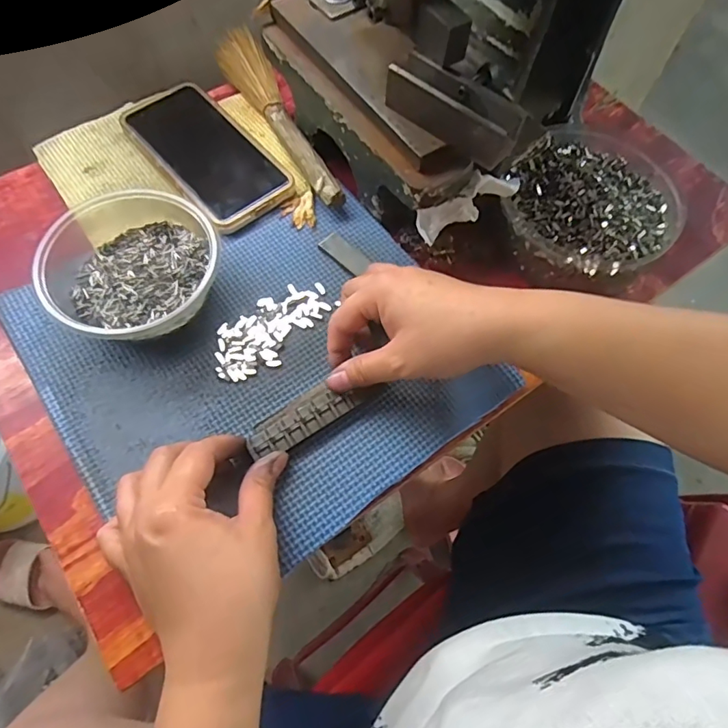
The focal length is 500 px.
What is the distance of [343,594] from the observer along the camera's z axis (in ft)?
3.279

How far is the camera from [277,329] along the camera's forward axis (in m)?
0.355

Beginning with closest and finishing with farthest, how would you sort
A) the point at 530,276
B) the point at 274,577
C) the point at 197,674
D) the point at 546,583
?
the point at 197,674, the point at 274,577, the point at 530,276, the point at 546,583

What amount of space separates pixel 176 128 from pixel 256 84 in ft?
0.276

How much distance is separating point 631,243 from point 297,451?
28.2cm

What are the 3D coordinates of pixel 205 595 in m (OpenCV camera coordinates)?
(-0.076, 0.111, 0.235)

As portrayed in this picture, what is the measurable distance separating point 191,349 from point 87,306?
7.5 cm

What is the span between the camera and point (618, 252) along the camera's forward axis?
1.193ft

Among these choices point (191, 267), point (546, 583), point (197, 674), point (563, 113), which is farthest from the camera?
point (546, 583)

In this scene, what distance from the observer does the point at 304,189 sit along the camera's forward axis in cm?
41.4

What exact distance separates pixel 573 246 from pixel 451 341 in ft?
0.546

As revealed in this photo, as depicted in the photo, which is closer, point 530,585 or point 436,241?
point 436,241

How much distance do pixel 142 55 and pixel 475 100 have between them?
1.474ft

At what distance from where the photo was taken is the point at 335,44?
37.4 centimetres

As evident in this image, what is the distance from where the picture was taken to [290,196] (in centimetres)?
40.6

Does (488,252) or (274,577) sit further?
(488,252)

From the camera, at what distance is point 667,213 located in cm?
38.9

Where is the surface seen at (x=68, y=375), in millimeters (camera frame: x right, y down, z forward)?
(-200, 8, 336)

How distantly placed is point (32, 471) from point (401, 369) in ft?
0.806

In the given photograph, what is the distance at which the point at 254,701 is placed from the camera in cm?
23.4

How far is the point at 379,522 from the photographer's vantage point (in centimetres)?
104.6

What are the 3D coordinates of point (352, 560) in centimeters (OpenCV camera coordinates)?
(-2.5, 40.4, 101.1)

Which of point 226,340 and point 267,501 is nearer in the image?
point 267,501
